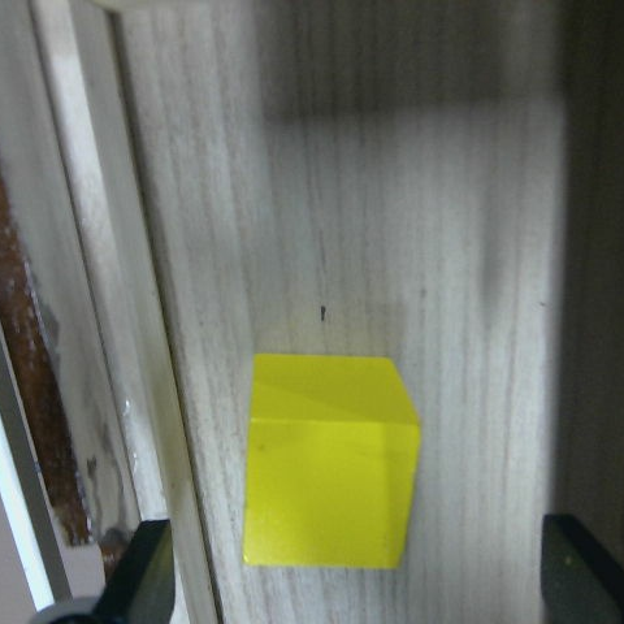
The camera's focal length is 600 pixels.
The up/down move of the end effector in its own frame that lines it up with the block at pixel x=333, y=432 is 0.02 m up.
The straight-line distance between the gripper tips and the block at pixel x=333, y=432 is 0.03 m.
